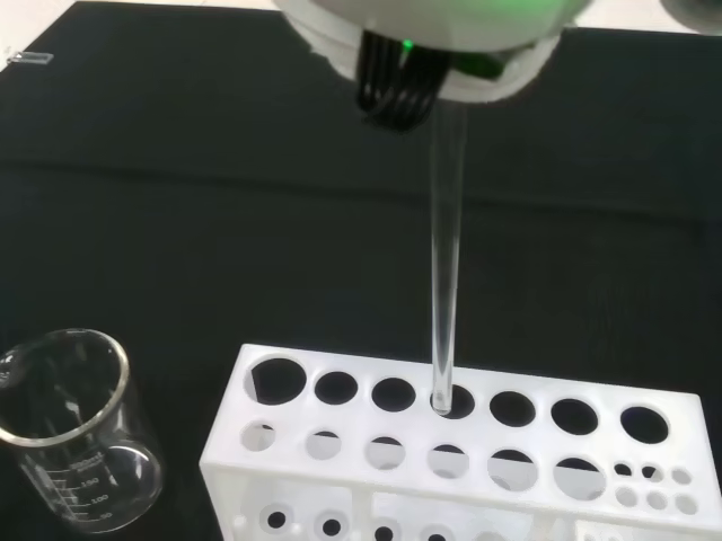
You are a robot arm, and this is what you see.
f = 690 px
Which is nearest the camera out of pixel (520,179) and pixel (507,479)?
=> pixel (507,479)
From the camera's point of view, is pixel (349,320) or pixel (151,444) farther away?
=> pixel (349,320)
Which of pixel (168,340) and pixel (395,420) is at the greater distance from the camera?
=> pixel (168,340)
depth of pixel (422,452)
=> about 30.9 cm
how far is pixel (520,179) from pixel (507,479) in real life
=> about 29.6 cm
